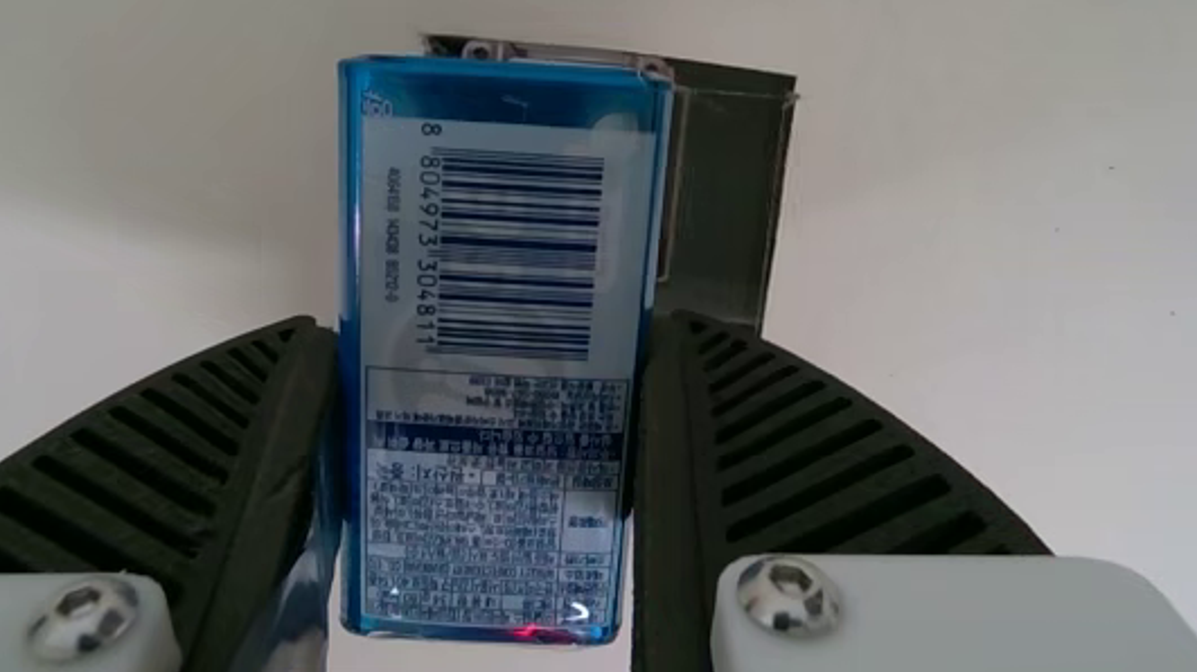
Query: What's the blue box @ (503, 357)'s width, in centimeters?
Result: 3.8 centimeters
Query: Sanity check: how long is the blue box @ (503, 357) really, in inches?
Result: 3.0 inches
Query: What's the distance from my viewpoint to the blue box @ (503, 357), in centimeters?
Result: 11.3 centimeters
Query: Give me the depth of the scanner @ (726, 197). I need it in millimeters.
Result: 167 millimeters
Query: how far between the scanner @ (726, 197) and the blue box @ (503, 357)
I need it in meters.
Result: 0.071 meters
